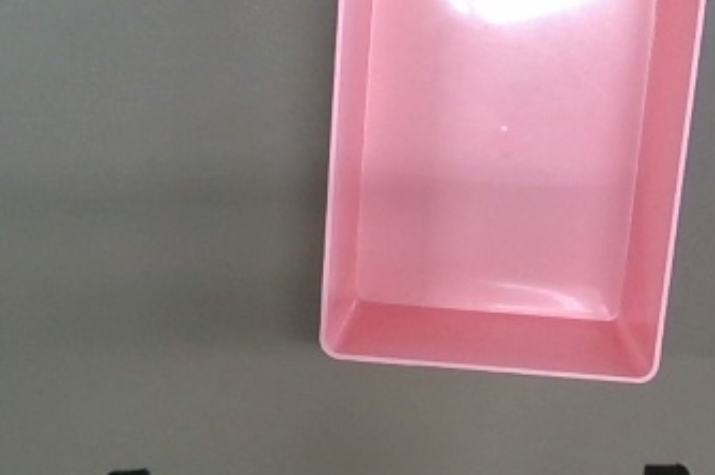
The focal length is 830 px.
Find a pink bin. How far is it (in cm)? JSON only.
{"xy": [519, 41], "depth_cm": 64.3}
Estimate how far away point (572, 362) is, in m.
0.610
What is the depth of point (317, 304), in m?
0.684
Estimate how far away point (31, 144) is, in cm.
66.5
